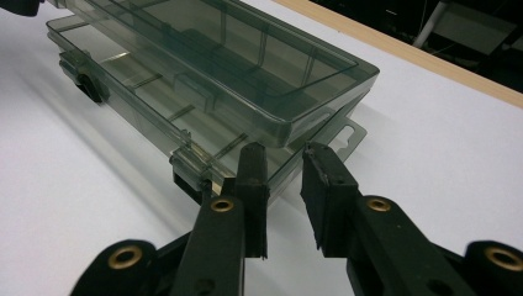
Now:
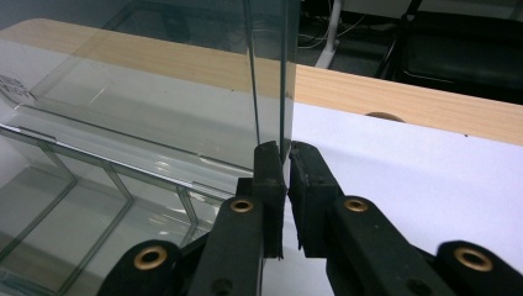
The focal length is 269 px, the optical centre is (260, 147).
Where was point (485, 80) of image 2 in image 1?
out of view
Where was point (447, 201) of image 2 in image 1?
[491, 141]
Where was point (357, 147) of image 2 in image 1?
[429, 91]
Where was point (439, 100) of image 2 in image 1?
[510, 95]
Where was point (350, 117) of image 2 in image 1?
[429, 74]
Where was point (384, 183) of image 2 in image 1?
[444, 116]
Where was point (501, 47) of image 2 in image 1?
out of view
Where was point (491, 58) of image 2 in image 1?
out of view
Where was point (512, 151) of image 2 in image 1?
out of view
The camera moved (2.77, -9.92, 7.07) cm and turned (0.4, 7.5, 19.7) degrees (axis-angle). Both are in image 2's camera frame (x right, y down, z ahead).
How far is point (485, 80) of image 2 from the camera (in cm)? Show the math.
Match in image 1: out of view, so can't triangulate
Estimated depth ≈ 67.7 cm
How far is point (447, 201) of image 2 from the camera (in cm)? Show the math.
Match in image 1: (491, 141)
Lens distortion: small
Without the rotation = (491, 141) rotated by (-0.4, -7.5, -19.7) degrees = (423, 79)
Shift in y = 79 - 201 = -122 px
Pixels from centre = 79 - 147 = -68 px
Depth = (focal length * move down - pixels from centre * move ahead) / shift = (269 * (-9.92) - (-68) * 7.07) / (-122) = (-2668.48 - (-480.76)) / (-122) = -2187.72 / (-122) = 17.9 cm
